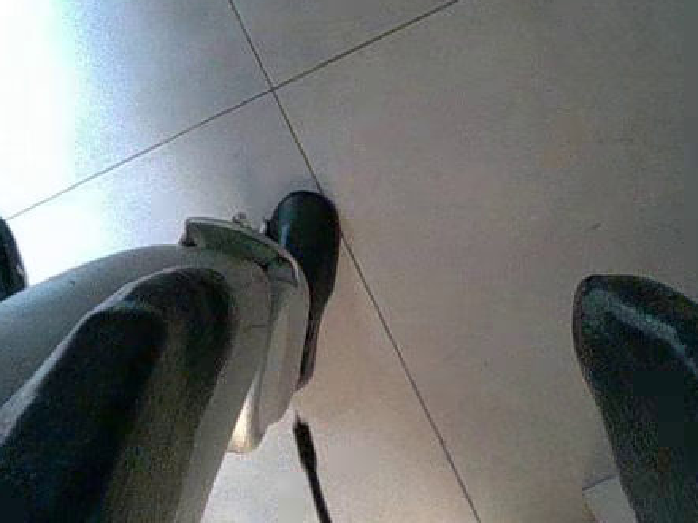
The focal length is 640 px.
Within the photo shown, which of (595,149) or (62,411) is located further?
(595,149)

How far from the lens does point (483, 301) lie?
0.651m

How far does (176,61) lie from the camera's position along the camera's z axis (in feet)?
2.036

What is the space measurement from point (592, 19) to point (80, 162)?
518mm

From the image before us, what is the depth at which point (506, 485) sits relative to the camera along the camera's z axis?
0.673m

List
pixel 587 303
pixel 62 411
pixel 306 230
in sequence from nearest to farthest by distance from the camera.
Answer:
pixel 62 411
pixel 587 303
pixel 306 230

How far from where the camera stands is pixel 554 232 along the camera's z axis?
0.638m

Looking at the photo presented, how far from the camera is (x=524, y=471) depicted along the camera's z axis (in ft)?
2.198

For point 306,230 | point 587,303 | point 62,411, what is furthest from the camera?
point 306,230

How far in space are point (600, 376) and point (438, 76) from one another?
1.823 ft

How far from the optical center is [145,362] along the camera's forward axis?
2.92 inches

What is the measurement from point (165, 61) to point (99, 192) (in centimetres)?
14.5

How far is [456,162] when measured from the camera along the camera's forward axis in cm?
62.4

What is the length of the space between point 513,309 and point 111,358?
612mm

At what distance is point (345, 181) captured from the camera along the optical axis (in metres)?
0.631

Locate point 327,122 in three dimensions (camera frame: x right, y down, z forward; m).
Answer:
(-0.021, -0.135, 0.623)

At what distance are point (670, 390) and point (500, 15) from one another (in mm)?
596

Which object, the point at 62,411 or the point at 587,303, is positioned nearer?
the point at 62,411

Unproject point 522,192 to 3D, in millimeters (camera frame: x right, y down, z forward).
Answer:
(172, -68, 627)

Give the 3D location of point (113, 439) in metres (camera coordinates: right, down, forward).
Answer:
(-0.023, 0.018, 0.065)

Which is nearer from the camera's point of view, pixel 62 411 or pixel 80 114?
pixel 62 411

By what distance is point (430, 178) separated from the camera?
0.627m

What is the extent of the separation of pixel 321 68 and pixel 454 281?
0.246 meters
